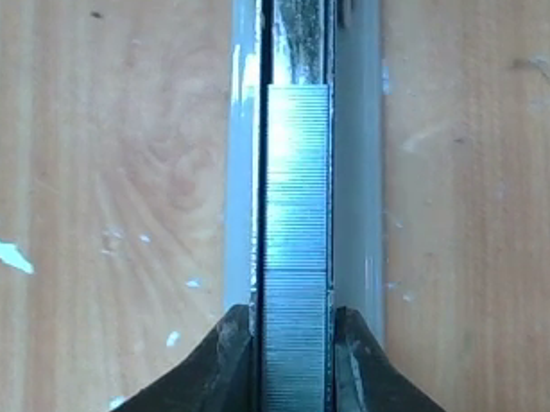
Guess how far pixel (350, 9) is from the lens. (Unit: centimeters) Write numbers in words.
fifteen centimetres
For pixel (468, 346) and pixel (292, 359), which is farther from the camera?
pixel (468, 346)
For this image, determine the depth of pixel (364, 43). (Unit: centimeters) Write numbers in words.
sixteen centimetres
